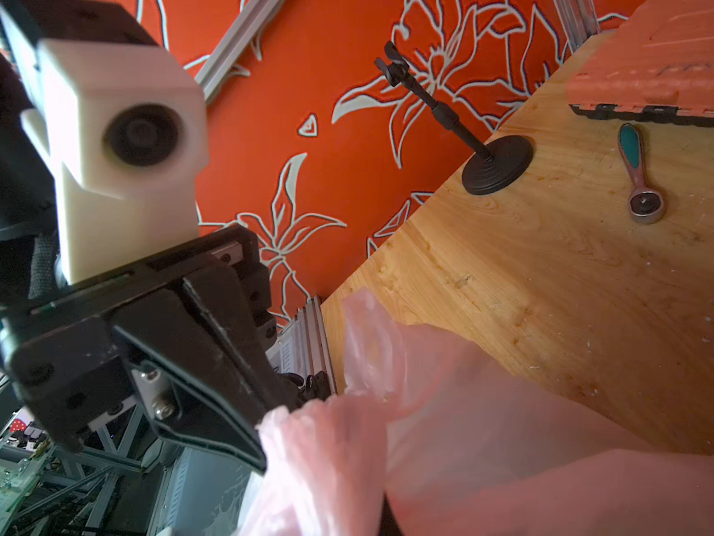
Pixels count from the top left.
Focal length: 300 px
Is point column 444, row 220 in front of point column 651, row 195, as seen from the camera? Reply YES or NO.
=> NO
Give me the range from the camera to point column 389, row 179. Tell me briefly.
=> Roughly 25.4 in.
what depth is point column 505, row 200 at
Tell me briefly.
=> I'd estimate 18.8 in.
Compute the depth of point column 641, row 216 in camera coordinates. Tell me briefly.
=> The camera is 12.6 in from point column 641, row 216.
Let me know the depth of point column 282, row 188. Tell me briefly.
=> 23.5 in or so.
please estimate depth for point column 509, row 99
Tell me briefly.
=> Estimated at 24.7 in.
